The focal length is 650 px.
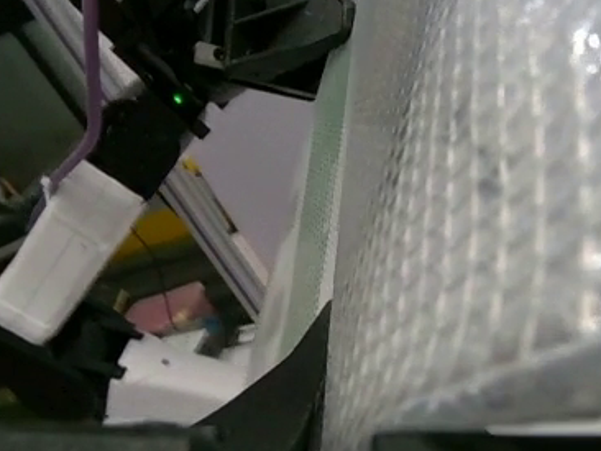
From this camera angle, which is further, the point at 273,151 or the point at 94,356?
the point at 273,151

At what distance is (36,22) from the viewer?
80.3 cm

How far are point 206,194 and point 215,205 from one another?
0.021m

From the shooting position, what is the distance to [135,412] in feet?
1.870

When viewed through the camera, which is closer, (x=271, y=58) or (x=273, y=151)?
(x=271, y=58)

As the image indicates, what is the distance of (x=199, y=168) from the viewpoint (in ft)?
2.963

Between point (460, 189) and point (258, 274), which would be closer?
point (460, 189)

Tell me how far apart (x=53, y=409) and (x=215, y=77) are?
0.302m

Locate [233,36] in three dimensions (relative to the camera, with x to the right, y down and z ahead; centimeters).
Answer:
(-3.1, -9.2, 32.3)

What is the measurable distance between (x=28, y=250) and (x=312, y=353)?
408mm

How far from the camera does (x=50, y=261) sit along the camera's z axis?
0.472m

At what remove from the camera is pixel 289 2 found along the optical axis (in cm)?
30.7

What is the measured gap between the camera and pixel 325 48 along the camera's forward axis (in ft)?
0.926

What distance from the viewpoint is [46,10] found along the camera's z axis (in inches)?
30.96

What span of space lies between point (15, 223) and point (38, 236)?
1.433ft

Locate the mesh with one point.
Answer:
(600, 84)

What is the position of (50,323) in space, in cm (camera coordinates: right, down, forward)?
(-18.1, 7.2, 49.4)

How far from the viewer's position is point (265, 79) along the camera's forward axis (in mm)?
327
